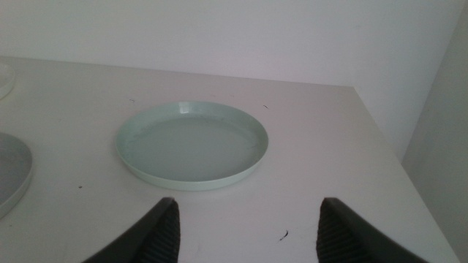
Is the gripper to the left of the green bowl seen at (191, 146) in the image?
no
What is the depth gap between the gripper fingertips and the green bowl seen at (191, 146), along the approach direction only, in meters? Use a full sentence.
In the pointing direction, the distance still to close between the jaws and the green bowl seen at (191, 146) is 0.283 m.
